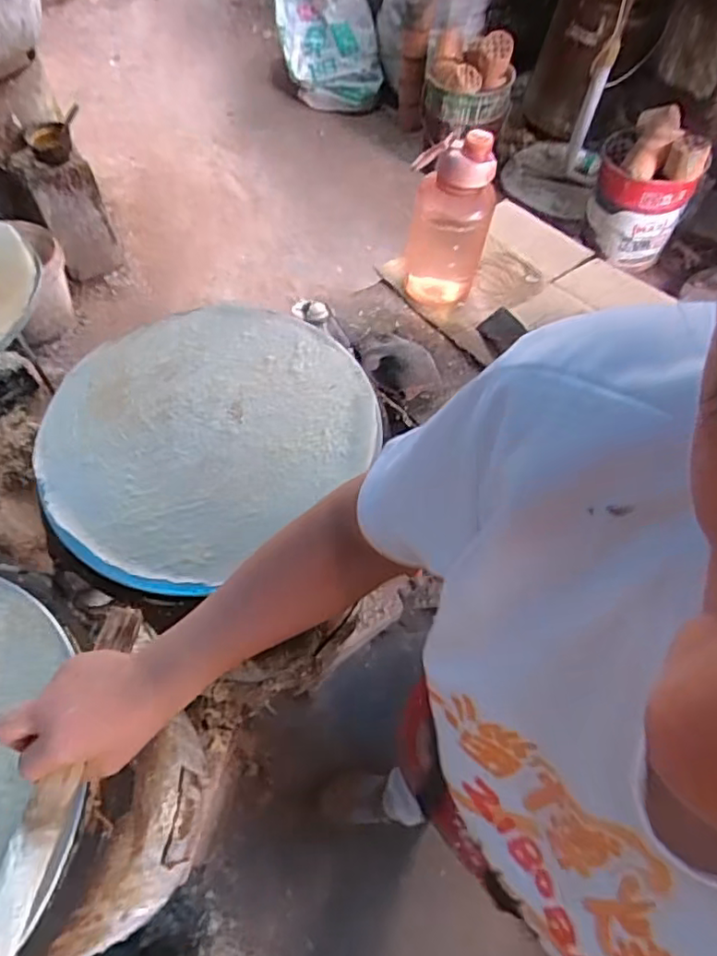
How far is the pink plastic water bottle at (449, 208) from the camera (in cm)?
82.0
